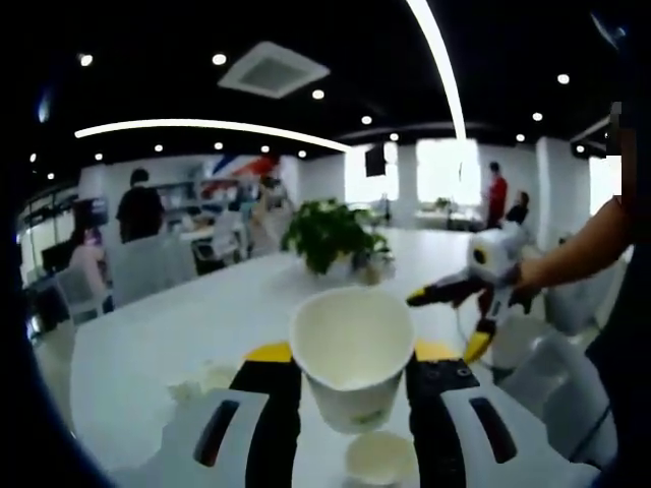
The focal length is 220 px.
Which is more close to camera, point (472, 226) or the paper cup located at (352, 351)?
The paper cup located at (352, 351), I think.
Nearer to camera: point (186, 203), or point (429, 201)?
Pretty sure it's point (186, 203).
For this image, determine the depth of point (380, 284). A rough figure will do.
0.8 m or so.
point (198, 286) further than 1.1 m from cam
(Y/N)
N.
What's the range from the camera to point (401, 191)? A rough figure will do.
Roughly 5.6 m.
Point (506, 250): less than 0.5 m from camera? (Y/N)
Y.
